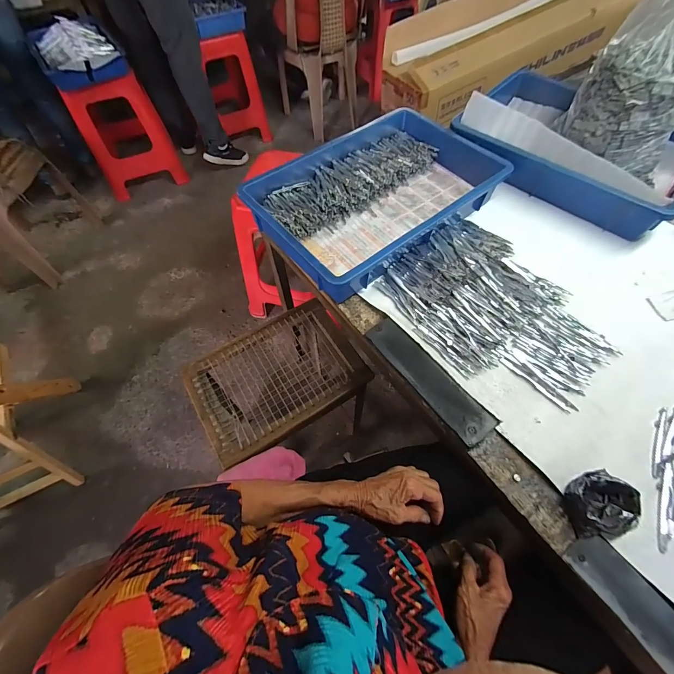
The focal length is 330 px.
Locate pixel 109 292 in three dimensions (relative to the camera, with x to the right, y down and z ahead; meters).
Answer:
(-0.998, -0.195, 1.461)

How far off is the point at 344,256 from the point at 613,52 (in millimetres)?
602

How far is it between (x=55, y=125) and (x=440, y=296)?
225.3 cm

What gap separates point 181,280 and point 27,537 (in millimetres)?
1022

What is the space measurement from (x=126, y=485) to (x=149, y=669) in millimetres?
1172

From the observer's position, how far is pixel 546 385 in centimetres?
47.4

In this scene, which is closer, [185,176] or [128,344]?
[128,344]

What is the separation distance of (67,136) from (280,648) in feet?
8.07

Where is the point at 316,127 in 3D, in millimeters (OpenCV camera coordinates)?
(-125, -1282, 2032)

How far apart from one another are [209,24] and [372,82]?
1105mm

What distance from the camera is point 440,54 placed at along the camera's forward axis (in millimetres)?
1126

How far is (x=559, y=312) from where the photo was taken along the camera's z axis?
539 millimetres

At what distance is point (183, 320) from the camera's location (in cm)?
137.9

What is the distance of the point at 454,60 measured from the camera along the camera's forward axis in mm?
1128

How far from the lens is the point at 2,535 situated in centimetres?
101.9

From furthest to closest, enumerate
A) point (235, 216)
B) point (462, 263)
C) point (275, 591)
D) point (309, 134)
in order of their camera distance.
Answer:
point (309, 134), point (235, 216), point (462, 263), point (275, 591)

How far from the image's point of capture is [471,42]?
1.15 metres

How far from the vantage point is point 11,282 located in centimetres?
162.9

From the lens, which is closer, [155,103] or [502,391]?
[502,391]

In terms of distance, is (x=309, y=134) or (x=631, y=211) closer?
(x=631, y=211)

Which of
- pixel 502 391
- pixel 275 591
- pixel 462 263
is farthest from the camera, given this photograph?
pixel 462 263

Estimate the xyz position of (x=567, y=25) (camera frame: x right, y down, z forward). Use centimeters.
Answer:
(92.6, -125.2, 134.0)

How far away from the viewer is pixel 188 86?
164.1 cm
